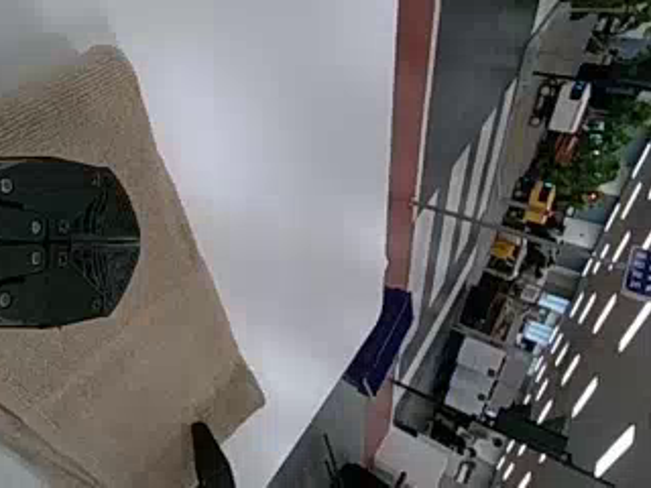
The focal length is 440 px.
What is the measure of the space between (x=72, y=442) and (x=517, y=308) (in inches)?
377.19

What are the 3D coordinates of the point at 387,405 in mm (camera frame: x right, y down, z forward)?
(757, 2022, 5588)

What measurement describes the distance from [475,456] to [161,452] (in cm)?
824.0

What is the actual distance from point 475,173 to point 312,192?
5.235 metres

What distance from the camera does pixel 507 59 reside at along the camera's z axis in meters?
4.992

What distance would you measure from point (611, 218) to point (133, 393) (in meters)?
11.616

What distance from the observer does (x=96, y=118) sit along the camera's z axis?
23.6 centimetres

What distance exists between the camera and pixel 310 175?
0.488 meters

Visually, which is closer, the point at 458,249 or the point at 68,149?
the point at 68,149

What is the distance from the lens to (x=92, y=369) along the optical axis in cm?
29.1

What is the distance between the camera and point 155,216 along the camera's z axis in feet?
0.966

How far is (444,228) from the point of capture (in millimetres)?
4999

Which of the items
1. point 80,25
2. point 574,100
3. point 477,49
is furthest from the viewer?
point 574,100

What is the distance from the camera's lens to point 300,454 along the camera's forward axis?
3.485 m

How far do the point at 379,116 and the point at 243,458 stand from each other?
1.622ft

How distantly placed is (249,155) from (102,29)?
166mm

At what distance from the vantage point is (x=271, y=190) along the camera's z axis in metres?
0.434

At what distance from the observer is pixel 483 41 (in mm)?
3991

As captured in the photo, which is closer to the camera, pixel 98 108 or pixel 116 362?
pixel 98 108

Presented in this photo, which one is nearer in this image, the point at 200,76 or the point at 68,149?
the point at 68,149

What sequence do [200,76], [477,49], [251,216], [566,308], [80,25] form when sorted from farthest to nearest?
[566,308] → [477,49] → [251,216] → [200,76] → [80,25]

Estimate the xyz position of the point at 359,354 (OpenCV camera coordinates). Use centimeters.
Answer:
(16.4, 56.7, 228.0)

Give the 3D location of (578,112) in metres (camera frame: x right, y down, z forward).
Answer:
(3.903, -2.040, 7.147)
